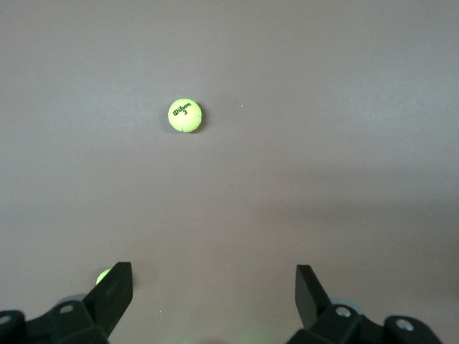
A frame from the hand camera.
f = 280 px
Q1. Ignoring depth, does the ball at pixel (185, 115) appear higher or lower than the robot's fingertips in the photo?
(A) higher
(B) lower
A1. (A) higher

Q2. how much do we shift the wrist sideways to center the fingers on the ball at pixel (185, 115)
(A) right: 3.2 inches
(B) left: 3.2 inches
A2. (B) left: 3.2 inches

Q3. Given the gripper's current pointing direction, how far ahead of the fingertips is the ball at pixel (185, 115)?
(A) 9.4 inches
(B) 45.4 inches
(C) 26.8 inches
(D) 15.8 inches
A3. (D) 15.8 inches

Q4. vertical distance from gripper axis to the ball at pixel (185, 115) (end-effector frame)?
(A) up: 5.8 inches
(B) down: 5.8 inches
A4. (A) up: 5.8 inches

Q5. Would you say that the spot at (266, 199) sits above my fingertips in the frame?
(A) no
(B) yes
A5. (B) yes

